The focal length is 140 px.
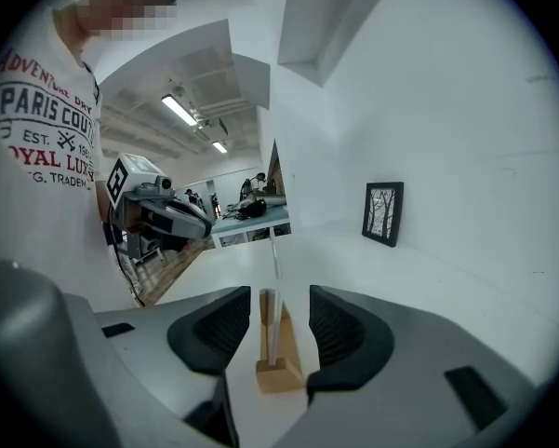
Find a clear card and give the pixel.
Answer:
[268,319]

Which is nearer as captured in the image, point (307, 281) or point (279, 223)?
point (307, 281)

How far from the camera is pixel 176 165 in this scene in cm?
406.4

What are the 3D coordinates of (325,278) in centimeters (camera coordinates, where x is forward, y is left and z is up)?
(26.2, -9.0, -10.8)

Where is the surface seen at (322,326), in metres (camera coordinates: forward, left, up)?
(0.079, -0.028, -0.067)

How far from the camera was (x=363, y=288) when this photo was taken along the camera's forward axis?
0.213m

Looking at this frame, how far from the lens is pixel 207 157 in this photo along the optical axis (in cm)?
418.6

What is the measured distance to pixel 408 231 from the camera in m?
0.260

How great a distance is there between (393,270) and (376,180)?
245mm

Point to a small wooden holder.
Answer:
(280, 372)

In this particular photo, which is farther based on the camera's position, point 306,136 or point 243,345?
point 306,136

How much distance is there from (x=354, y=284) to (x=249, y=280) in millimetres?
214

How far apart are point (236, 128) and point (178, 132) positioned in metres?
1.693

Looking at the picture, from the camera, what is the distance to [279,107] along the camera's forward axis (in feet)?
1.504

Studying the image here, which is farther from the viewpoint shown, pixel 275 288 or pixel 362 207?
pixel 362 207

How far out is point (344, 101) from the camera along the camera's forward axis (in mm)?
346

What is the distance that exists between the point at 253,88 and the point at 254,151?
4154 mm

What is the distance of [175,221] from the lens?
0.159m

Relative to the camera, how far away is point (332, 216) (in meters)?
0.548
